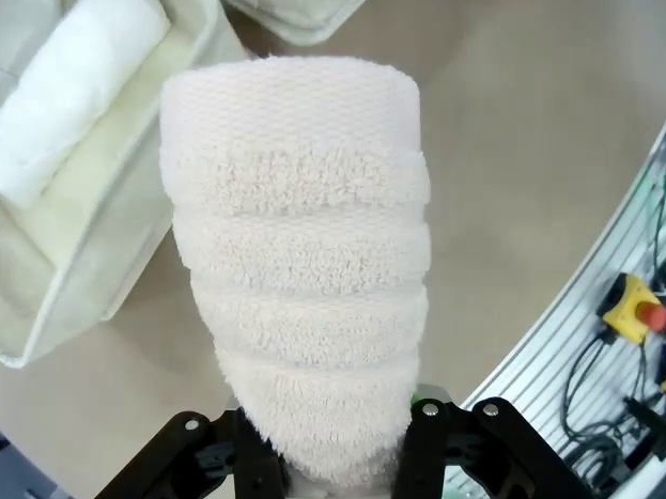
How far back from the lens is the white towel seen at (66, 87)? Reply in plain English.

I'd estimate 230 mm.

Pixel (500, 22) or pixel (347, 354), which one's closer? Reply in plain English.

Pretty sure it's pixel (347, 354).

Is pixel (500, 277) more than 200 mm from where the picture was taken? Yes or no?

Yes.

Which is the far one, pixel (389, 403) or pixel (14, 371)? Reply in plain English.

Pixel (14, 371) is further.

What's the as-the-crow-flies distance from the white towel seen at (66, 87) to pixel (14, 371)? Reply in plain English.

That's roughly 354 mm.

Pixel (321, 445) is how far from pixel (500, 277)? Reply in plain English.

It comes to 288 mm.

Let me know the depth of pixel (321, 445). Reply in plain English.

It's about 88 mm away.

What is the direct line distance between pixel (500, 22) and pixel (389, 403)? Reply in plain English.

Looks like 347 mm.

